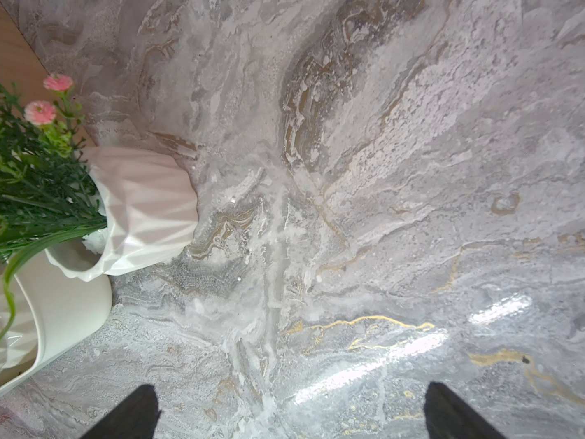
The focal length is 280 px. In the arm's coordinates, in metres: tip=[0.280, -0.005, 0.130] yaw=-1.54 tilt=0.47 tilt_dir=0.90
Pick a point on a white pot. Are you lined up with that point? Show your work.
White pot: at (147, 194)
Spot straight below the gripper: (347, 288)
Error right in the image: about -0.133 m
Error up in the image: about 0.063 m
Image right, in the arm's axes = (cos(yaw), sin(yaw)) = (cos(-1.54), sin(-1.54)) = (0.031, -1.000)
Image up, in the arm's axes = (-sin(yaw), cos(yaw)) = (1.000, 0.031)
Move = error right * image right + error up * image up = -0.133 * (0.031, -1.000) + 0.063 * (1.000, 0.031) = (0.059, 0.135) m
New position = tip + move = (0.280, -0.005) + (0.059, 0.135) = (0.339, 0.130) m
Distance to move = sqrt(0.059^2 + 0.135^2) = 0.147 m
Lined up (within 0.02 m)? 0.147 >= 0.02, so no
